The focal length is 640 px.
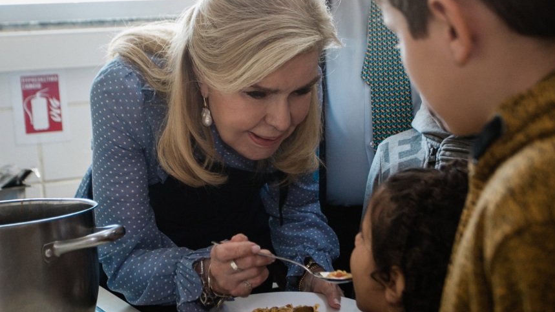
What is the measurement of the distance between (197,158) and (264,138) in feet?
0.51

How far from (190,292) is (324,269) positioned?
13.9 inches

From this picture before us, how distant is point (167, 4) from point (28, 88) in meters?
0.64

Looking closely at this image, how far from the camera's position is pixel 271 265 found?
1543 millimetres

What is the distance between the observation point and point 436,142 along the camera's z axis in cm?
137

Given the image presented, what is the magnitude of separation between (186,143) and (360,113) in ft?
2.22

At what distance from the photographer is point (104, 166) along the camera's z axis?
127cm

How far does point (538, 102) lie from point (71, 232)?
1.68ft

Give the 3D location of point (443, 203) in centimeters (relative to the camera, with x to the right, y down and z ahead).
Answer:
(22, 6, 86)

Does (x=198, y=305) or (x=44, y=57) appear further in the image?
(x=44, y=57)

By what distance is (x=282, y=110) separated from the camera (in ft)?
4.22

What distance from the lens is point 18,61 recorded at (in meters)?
2.04

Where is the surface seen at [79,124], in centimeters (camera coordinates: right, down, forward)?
(-69, -11, 221)

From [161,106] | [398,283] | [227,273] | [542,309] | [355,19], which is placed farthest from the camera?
[355,19]

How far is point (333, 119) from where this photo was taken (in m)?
1.87

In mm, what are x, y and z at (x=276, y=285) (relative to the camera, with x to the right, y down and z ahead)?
(-2, 350, 1740)

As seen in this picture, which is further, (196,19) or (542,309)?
(196,19)

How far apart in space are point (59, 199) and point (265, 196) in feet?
2.37

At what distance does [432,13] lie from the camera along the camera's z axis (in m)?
0.61

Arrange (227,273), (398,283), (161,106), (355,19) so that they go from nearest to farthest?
1. (398,283)
2. (227,273)
3. (161,106)
4. (355,19)

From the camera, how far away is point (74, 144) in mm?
2210

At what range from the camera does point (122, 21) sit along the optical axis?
2286 millimetres

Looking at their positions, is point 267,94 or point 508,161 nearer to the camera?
point 508,161
